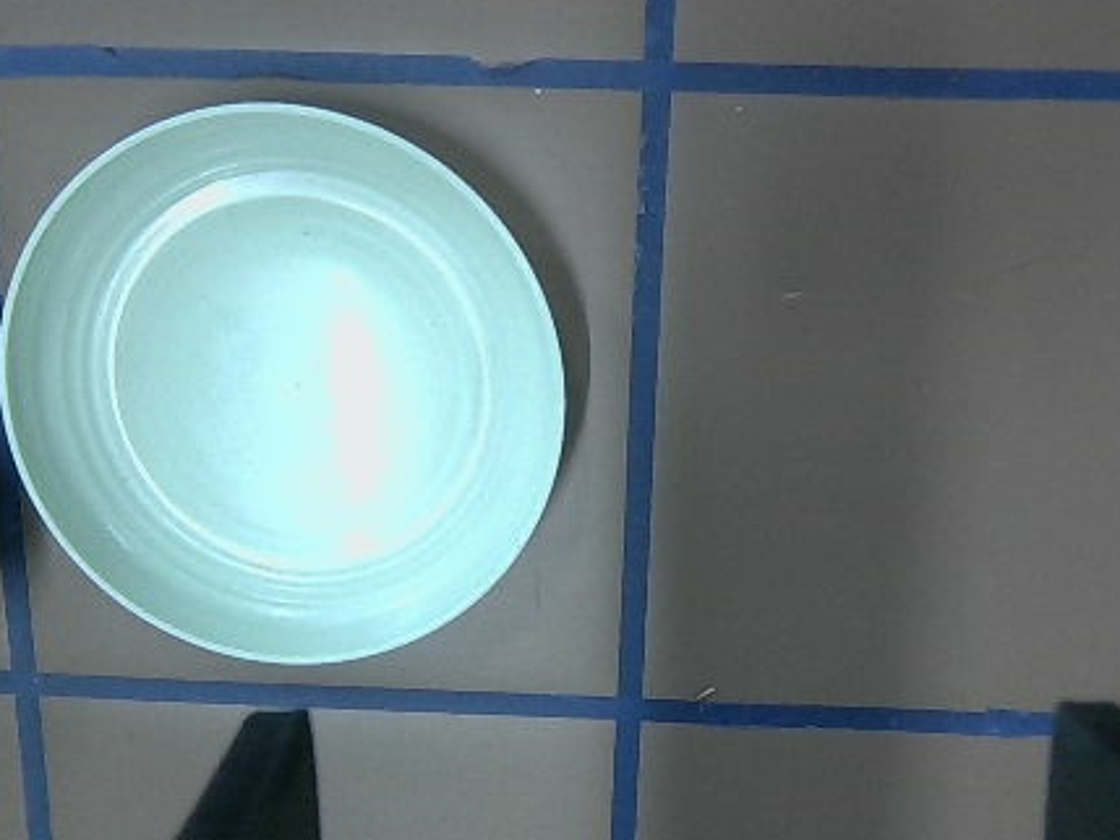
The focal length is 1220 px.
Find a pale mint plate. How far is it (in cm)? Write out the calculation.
Location: (285, 387)
Endpoints: (1, 384), (562, 384)
Span in pixels = 562 - 1 = 561 px
Physical span ≈ 19.3 cm
Depth = focal length · physical span / span in pixels = 1220 · 19.3 / 561 = 42.0 cm
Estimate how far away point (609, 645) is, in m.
0.464
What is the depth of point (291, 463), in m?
0.443
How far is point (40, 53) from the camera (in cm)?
41.8
